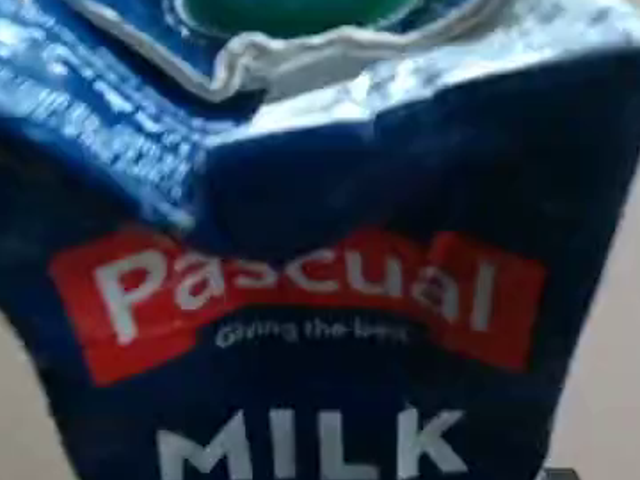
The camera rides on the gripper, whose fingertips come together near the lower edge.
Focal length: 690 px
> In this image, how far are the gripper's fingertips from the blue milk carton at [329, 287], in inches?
about 3.6 in
